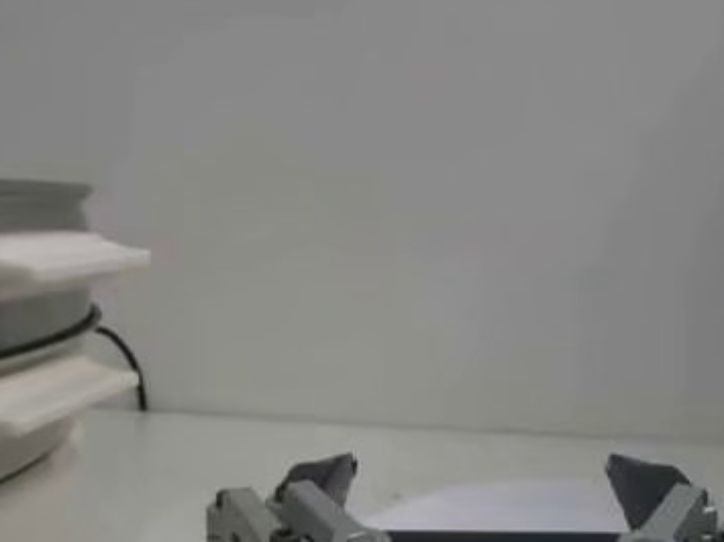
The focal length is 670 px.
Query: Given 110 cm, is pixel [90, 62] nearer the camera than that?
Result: yes
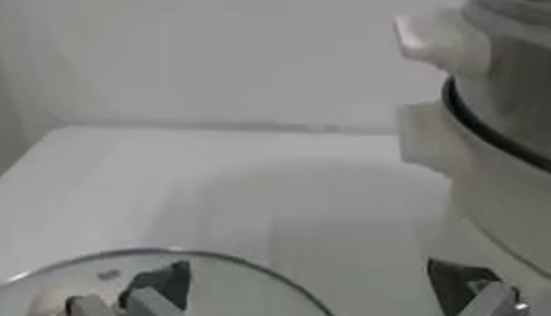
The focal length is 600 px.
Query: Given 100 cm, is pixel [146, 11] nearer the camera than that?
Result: yes
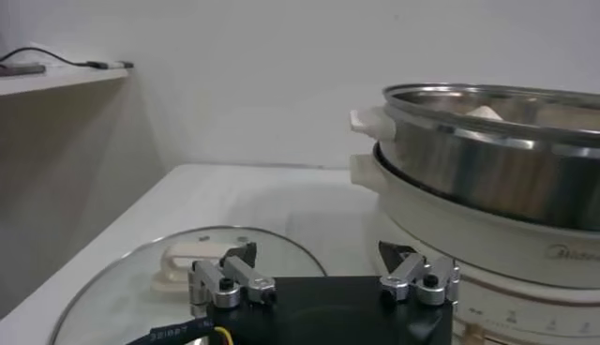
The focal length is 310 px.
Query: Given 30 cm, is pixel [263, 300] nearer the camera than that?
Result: yes
